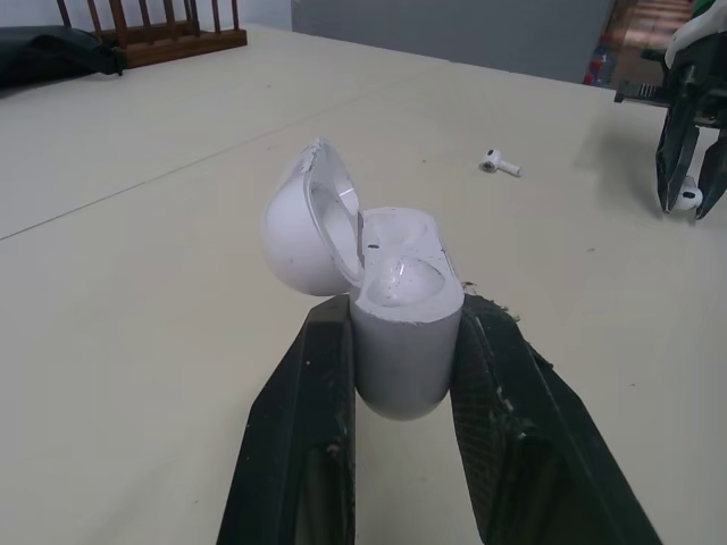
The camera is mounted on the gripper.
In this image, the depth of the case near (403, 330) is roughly 7.5 cm.
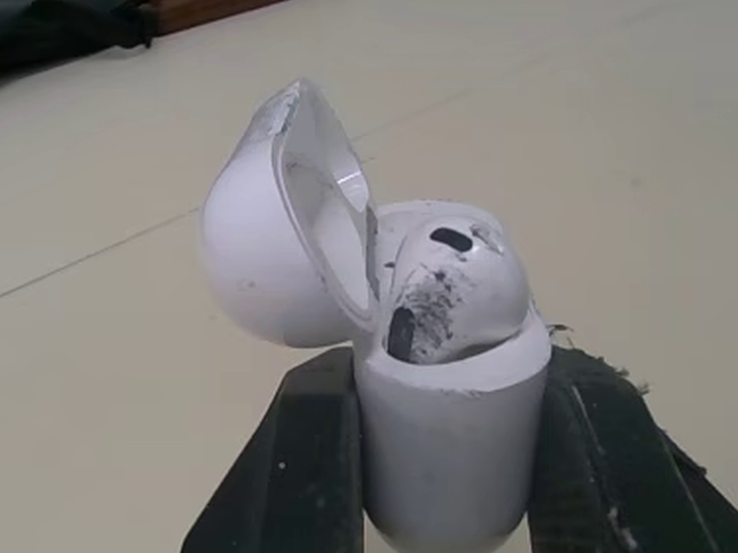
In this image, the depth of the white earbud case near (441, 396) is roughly 7.2 cm.
